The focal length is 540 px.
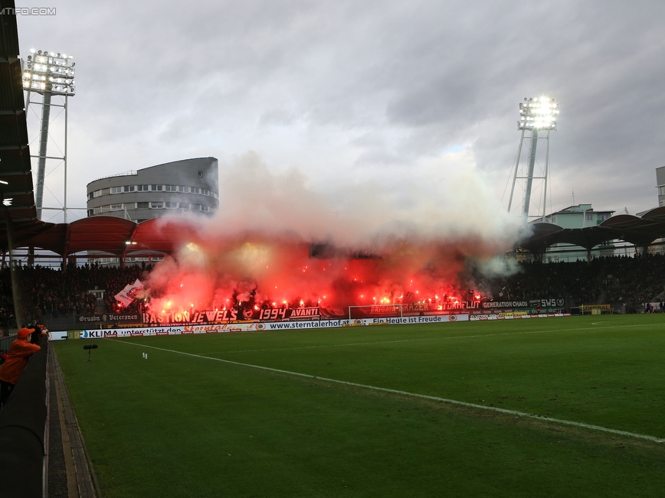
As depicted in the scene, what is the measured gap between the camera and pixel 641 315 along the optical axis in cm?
4828

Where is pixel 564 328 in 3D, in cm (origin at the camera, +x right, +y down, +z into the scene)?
(1401, 482, 3279)

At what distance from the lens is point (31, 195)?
33764 millimetres

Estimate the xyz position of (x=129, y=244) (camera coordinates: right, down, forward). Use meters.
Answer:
(-20.45, -0.46, 54.00)

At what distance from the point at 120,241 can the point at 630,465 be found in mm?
52807

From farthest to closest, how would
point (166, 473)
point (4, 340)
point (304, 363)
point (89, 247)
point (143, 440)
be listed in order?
point (89, 247) > point (4, 340) > point (304, 363) > point (143, 440) > point (166, 473)

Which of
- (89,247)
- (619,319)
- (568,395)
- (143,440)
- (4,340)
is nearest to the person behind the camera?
(143,440)

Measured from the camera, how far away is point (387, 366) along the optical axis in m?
16.7

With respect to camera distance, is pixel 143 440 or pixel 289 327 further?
pixel 289 327

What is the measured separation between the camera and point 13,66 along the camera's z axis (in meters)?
18.4

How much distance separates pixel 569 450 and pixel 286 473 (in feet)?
11.7

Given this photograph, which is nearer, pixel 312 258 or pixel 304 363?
pixel 304 363

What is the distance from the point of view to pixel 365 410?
10.0 meters

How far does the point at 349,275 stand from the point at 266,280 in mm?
9907

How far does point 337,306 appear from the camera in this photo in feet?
190

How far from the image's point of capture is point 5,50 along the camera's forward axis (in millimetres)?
17303

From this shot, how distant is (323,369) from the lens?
1661 cm

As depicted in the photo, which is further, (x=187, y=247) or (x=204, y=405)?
(x=187, y=247)

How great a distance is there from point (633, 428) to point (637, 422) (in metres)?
0.37

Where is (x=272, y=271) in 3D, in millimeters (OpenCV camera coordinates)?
(-6262, 2312, 55876)

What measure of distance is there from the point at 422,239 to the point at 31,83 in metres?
41.2

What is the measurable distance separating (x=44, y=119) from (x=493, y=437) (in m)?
56.7

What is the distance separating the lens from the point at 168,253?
58.4 meters
